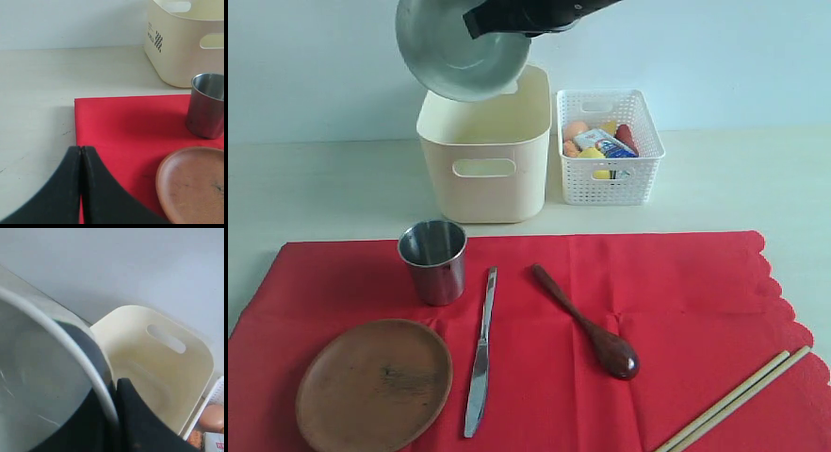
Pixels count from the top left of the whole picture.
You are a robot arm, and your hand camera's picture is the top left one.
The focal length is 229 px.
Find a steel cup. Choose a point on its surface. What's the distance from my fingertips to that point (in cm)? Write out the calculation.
Where the fingertips would meet: at (83, 162), depth ~ 12.0 cm
Steel cup: at (209, 105), depth ~ 31.4 cm
Ahead = object depth - fingertip depth = 31.4 - 12.0 = 19.4 cm
Right of the fingertips ~ 17.3 cm
Down from the fingertips ~ -2.6 cm
Straight-line distance = sqrt(ahead**2 + right**2 + down**2) = sqrt(19.4**2 + 17.3**2 + (-2.6)**2) = 26.1 cm
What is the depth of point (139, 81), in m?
0.50
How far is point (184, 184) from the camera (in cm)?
28.2
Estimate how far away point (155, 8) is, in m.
0.51
